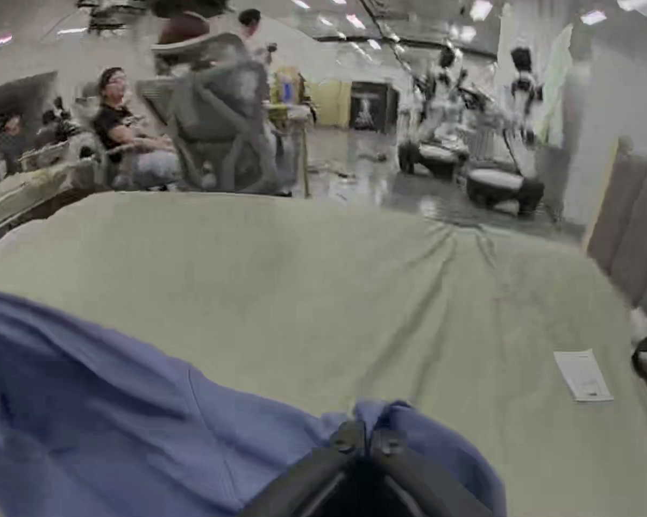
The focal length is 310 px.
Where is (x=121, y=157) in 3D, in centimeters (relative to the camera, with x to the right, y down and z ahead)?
(-122.4, -62.5, 155.0)

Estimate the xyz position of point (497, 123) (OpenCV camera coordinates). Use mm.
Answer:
(1565, -1329, 2398)

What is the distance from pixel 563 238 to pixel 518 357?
2.426 metres

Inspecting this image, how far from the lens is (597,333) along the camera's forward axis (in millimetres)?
393

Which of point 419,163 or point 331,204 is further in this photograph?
point 419,163

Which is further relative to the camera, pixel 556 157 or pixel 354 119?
pixel 354 119

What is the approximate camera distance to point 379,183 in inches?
119.75

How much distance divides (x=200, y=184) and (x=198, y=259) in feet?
2.211

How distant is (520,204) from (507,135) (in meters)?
0.639

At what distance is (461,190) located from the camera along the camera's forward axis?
299.0cm

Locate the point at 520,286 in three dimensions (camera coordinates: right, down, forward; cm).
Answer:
(40.1, 5.0, 53.4)

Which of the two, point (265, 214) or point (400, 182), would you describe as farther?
point (400, 182)

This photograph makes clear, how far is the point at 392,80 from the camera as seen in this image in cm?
618.6

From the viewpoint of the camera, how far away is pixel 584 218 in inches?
84.23

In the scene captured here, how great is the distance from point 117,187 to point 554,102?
151.98 inches

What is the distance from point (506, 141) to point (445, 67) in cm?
129.8

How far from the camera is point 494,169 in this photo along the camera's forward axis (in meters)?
2.460

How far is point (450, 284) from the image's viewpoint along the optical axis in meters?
0.540

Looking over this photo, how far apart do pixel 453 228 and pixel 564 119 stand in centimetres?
287.4

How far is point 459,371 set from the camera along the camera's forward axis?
35.6 cm

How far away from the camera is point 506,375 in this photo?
1.116ft

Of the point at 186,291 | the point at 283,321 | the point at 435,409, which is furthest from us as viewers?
the point at 186,291

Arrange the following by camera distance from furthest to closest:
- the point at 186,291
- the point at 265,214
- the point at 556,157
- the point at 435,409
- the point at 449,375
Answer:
the point at 556,157 → the point at 265,214 → the point at 186,291 → the point at 449,375 → the point at 435,409
